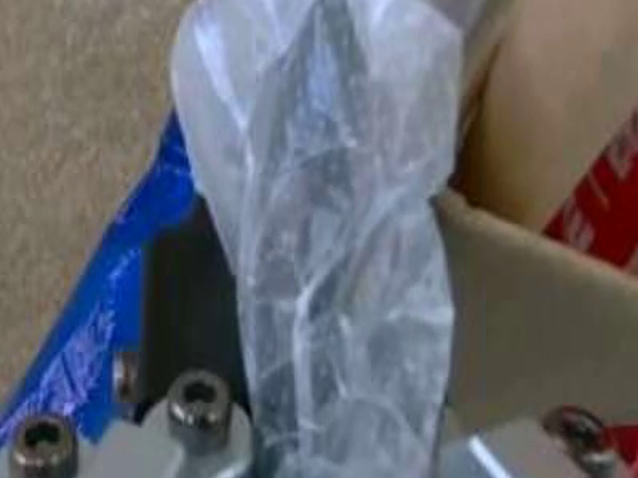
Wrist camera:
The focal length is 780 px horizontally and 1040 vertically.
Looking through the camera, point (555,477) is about 9.1 cm away.
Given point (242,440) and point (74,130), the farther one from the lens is point (74,130).
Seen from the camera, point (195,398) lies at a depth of 10.1 cm.
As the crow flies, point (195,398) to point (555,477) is 4.3 cm.
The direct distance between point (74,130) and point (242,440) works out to 35.2 cm.
